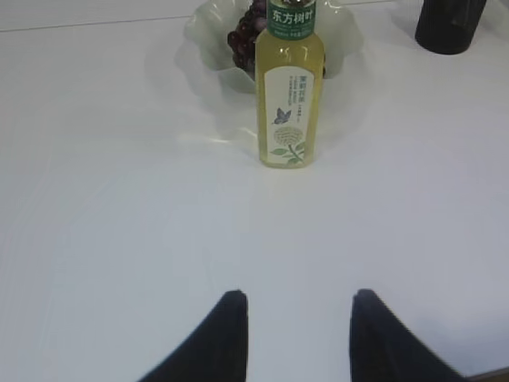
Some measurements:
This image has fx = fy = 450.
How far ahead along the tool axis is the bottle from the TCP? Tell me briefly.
Approximately 30 cm.
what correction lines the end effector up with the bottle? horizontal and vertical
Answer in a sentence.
Adjust 1 cm to the left and 6 cm up.
